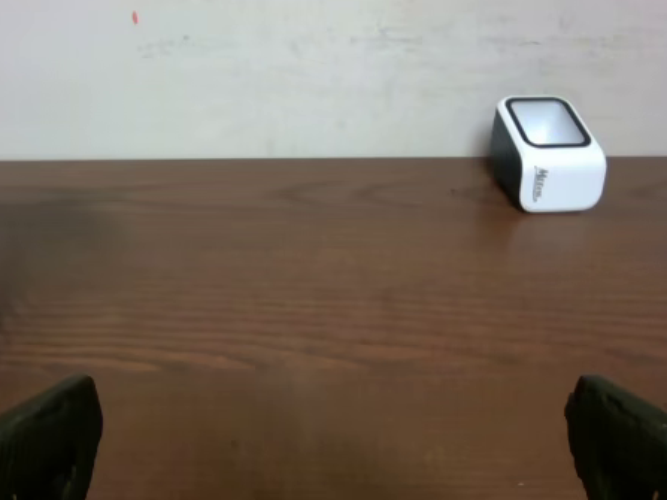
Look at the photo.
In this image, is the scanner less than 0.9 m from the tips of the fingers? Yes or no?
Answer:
yes
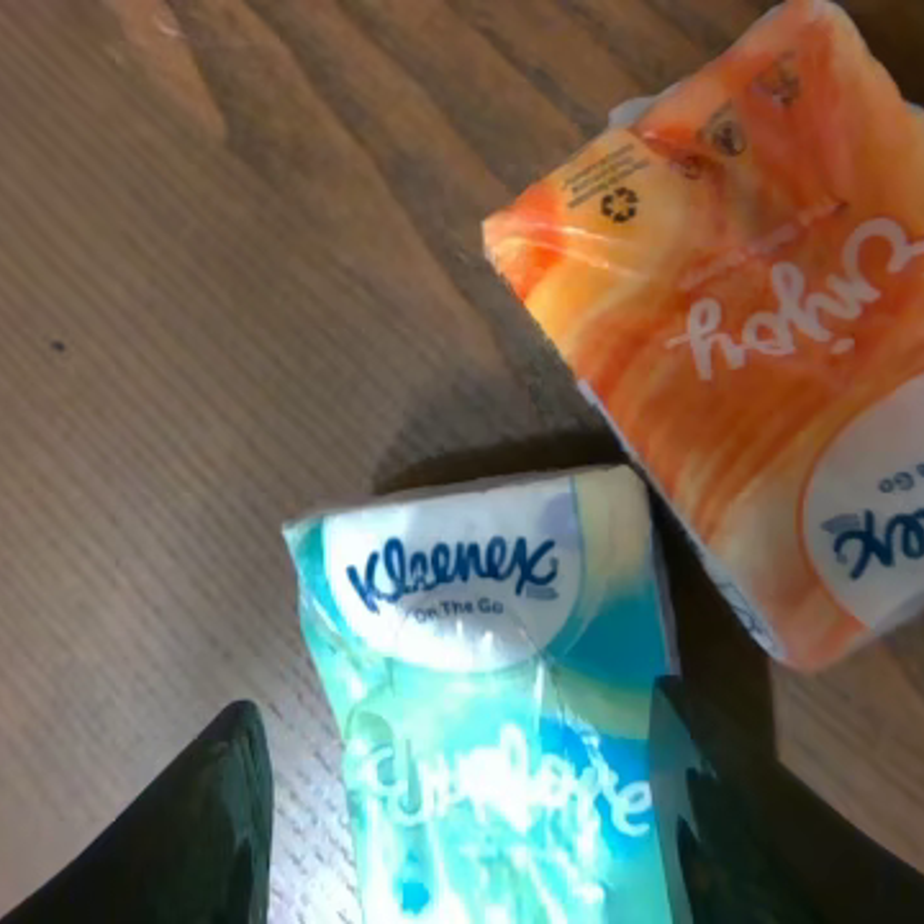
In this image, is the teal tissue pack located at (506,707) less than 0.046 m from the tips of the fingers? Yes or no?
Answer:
yes
